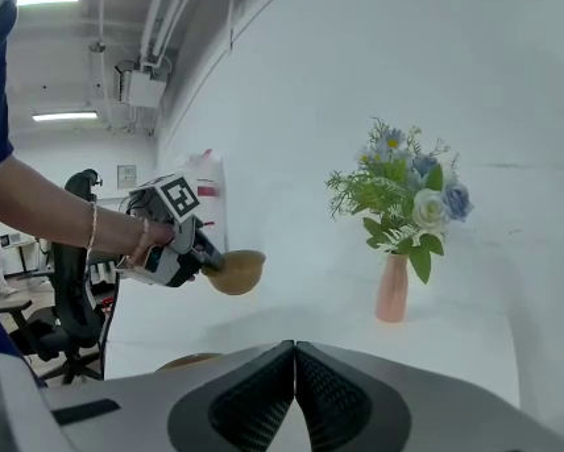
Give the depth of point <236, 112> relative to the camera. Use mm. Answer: 1095 millimeters
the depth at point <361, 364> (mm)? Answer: 72 millimeters
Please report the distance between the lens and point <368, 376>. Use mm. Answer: 62 millimeters
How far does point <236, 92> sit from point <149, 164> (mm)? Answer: 4404 millimeters
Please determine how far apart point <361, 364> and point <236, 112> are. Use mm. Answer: 1291 millimeters
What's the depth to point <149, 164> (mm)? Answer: 4326 millimeters
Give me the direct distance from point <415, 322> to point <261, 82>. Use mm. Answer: 1130 millimeters
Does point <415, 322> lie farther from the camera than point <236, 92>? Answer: No
